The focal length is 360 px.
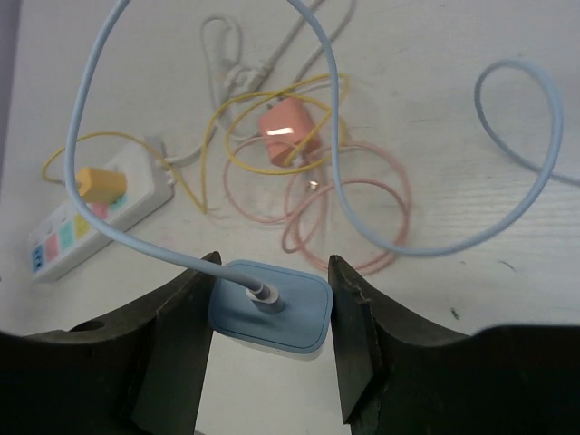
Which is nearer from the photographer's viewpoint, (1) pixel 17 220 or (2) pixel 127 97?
(2) pixel 127 97

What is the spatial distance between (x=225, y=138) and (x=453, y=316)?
26.4 cm

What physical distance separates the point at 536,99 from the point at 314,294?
20.7 centimetres

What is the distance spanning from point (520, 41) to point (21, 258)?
0.75 m

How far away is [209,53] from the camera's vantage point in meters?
0.39

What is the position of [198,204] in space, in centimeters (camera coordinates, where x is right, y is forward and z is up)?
(-9.9, 37.9, 2.0)

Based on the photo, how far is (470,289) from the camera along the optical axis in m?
0.23

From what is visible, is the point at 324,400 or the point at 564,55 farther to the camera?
the point at 324,400

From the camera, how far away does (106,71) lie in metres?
0.51

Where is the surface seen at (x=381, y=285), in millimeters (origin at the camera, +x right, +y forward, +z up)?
(68, 264, -46)

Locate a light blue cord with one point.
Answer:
(334, 136)

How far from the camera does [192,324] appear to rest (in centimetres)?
10.2

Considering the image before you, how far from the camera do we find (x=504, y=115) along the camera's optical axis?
23.0 cm

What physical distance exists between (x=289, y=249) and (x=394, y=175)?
108mm

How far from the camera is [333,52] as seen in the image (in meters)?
0.30

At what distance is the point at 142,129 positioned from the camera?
44.6 cm

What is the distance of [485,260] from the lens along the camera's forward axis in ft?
0.75

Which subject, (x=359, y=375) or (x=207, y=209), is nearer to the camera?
(x=359, y=375)

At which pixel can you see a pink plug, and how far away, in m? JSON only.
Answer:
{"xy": [288, 134], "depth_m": 0.297}

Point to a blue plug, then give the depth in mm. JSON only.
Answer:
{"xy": [269, 313], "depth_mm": 115}
